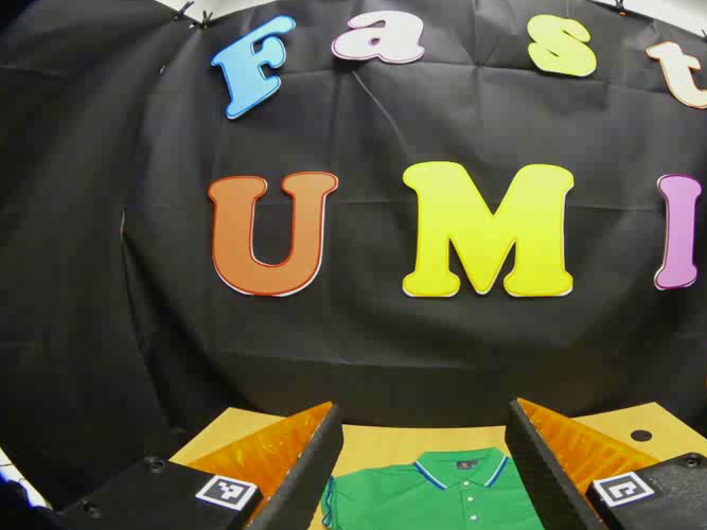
> If I'm looking through this camera, how far away is the pale wooden tabletop @ (654, 423)?
Options: 25.7 cm | 44.1 cm
44.1 cm
> If I'm looking through this camera, how far away is point (337, 261)?
Options: 41.4 cm | 68.8 cm | 189.8 cm | 114.2 cm
68.8 cm
> How far from the camera would you say point (635, 169) is?
Options: 54.6 cm | 26.8 cm
54.6 cm
> Measure the straight-line distance from point (522, 283) to the pale wooden tabletop @ (654, 423).
Options: 78.4 cm | 32.0 cm | 50.1 cm | 20.4 cm
50.1 cm
> What is the Euclidean distance between point (268, 168) and point (683, 348)?
Options: 109.6 cm | 41.5 cm | 67.4 cm | 178.2 cm
109.6 cm
> Give me the range from the camera to point (268, 168).
Options: 121.1 cm | 25.9 cm | 43.3 cm | 72.4 cm
72.4 cm
> point (211, 115) or point (522, 283) nearer to camera
Options: point (522, 283) | point (211, 115)
point (522, 283)
